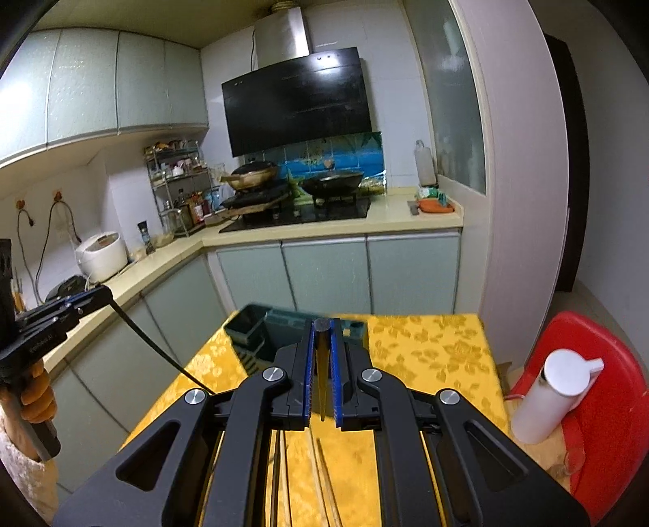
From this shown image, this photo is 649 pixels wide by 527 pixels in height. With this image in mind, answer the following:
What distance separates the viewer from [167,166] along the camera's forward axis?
1.141 m

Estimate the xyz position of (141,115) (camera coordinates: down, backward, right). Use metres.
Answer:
(-0.789, -0.864, -0.946)

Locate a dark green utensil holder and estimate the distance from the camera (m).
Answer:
[259,332], 0.357 m

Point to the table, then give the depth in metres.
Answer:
[430,348], 0.454 metres

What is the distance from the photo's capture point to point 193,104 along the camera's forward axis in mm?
1236

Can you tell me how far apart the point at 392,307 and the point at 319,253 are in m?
0.405

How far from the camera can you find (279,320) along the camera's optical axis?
358 millimetres

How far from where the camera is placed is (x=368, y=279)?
1047 millimetres

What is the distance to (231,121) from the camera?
1258 mm

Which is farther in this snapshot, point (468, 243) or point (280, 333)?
point (468, 243)

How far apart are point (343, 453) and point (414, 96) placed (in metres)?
1.560

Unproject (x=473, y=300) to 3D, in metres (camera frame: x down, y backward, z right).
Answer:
(0.120, -0.759, 0.532)

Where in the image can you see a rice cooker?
(101, 255)

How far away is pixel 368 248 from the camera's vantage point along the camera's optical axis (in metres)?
0.985

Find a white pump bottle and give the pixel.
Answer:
(555, 397)

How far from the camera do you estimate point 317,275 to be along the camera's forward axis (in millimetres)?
1095

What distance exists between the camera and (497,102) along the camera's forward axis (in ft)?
1.396

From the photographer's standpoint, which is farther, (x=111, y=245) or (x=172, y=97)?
(x=172, y=97)

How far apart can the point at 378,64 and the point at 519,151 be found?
1053 millimetres

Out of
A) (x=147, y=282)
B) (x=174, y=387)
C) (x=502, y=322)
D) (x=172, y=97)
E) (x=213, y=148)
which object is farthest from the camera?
(x=213, y=148)

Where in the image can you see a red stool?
(608,389)

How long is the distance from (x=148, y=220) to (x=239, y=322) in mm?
1238
